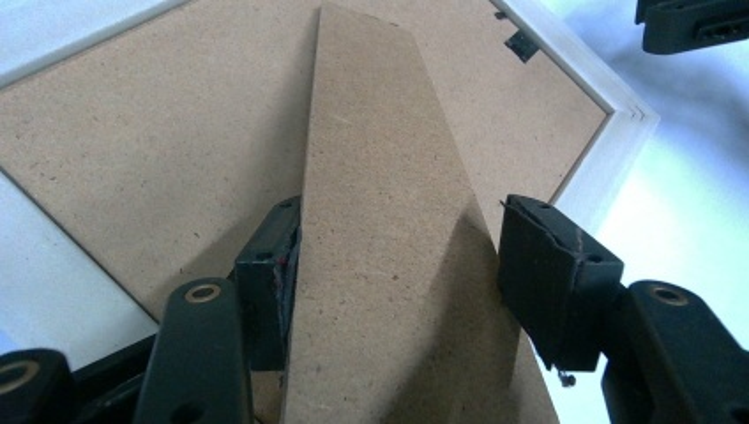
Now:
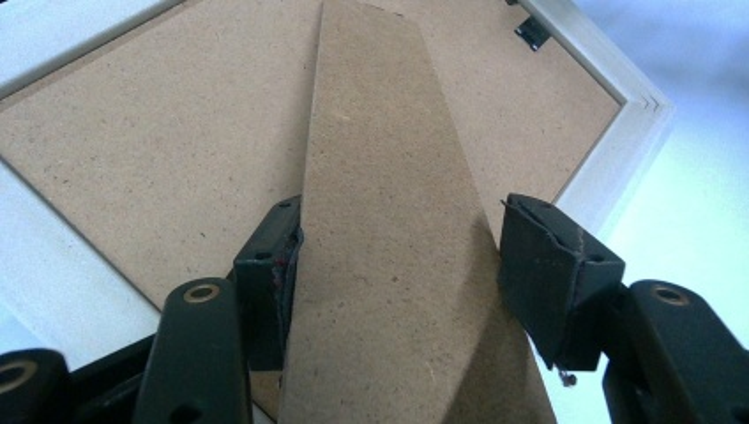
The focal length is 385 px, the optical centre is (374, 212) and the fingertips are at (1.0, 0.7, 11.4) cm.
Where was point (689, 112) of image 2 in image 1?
[673, 122]
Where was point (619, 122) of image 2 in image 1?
[608, 131]
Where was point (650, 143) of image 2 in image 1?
[638, 151]
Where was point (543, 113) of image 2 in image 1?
[535, 121]
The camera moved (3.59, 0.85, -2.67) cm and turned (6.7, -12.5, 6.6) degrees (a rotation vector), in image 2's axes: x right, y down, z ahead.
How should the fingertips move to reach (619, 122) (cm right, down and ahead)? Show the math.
In image 1: (608, 131)
Lens distortion: small
Corrected for the turn = (608, 131) rotated by (-6.7, 12.5, -6.6) degrees = (724, 132)
Shift in x = 724 − 619 = 105 px
Pixels from centre = 724 − 374 = 350 px
Depth = (focal length × move right − pixels from centre × move ahead) / shift = (385 × 3.59 − 350 × (-2.67)) / 105 = (1382.15 − (-934.5)) / 105 = 2316.65 / 105 = 22.1 cm
Right of the camera = (x − centre x) × depth / focal length = (619 − 374) × 22.1 / 385 = 14.1 cm
Down from the camera = (y − centre y) × depth / focal length = (122 − 212) × 22.1 / 385 = -5.2 cm
Offset = (right, down, depth) − fingertips = (14.1, -5.2, 22.1) − (1.0, 0.7, 11.4) = (13.1, -5.9, 10.7) cm
Between the fingers? no
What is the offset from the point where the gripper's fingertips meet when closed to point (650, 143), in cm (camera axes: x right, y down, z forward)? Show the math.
In image 1: (638, 151)
Lens distortion: small
Corrected for the turn = (638, 151) rotated by (-6.7, 12.5, -6.6) degrees = (770, 148)
Shift in x = 770 − 650 = 120 px
Pixels from centre = 770 − 374 = 396 px
Depth = (focal length × move right − pixels from centre × move ahead) / shift = (385 × 3.59 − 396 × (-2.67)) / 120 = (1382.15 − (-1057.32)) / 120 = 2439.47 / 120 = 20.3 cm
Right of the camera ≈ 14.7 cm
Down from the camera ≈ -3.7 cm
Offset = (right, down, depth) − fingertips = (14.7, -3.7, 20.3) − (1.0, 0.7, 11.4) = (13.7, -4.4, 8.9) cm
Between the fingers? no
